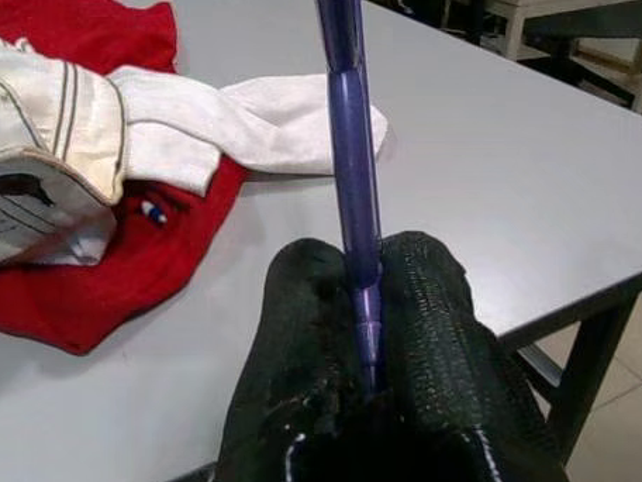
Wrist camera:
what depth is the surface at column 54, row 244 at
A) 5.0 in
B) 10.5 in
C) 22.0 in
B) 10.5 in

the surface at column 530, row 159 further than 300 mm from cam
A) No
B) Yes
B) Yes

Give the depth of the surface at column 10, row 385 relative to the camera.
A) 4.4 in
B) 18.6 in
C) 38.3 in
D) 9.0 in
D) 9.0 in

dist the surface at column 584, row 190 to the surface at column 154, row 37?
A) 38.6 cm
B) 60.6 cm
A) 38.6 cm

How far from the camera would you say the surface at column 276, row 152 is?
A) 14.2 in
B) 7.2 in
A) 14.2 in

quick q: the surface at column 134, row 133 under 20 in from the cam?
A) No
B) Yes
B) Yes

